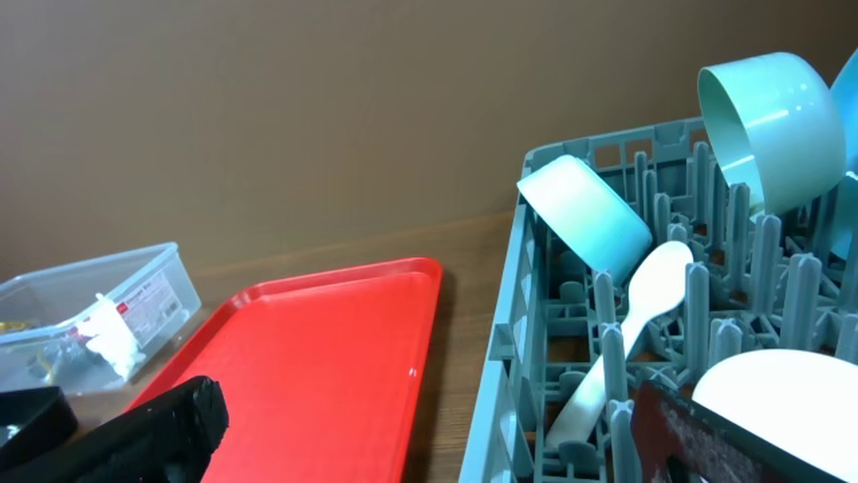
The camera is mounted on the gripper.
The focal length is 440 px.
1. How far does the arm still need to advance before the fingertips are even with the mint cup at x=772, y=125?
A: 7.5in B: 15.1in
A
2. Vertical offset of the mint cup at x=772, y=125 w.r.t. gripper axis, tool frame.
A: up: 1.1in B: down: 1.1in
A
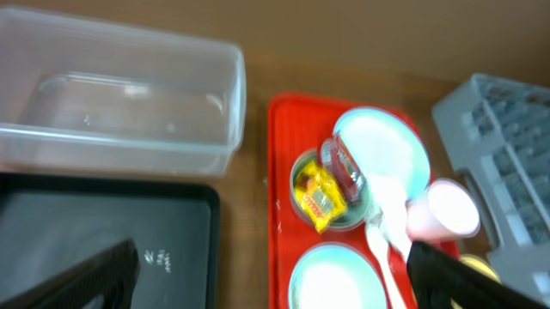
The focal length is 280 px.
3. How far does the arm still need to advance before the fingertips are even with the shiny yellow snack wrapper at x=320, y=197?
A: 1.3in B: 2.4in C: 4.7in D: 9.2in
D
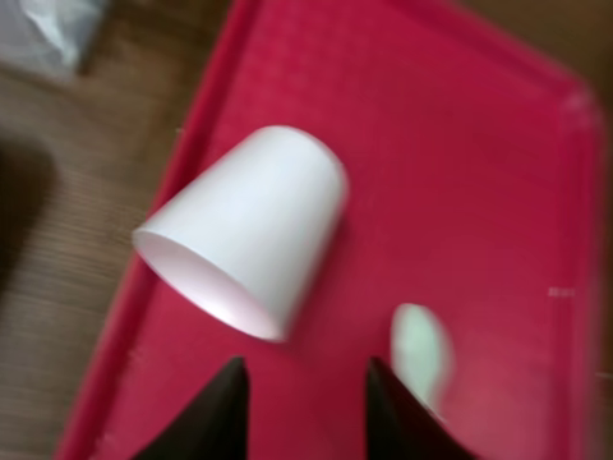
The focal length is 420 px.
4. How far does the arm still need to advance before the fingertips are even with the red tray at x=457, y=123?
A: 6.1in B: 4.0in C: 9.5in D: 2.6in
C
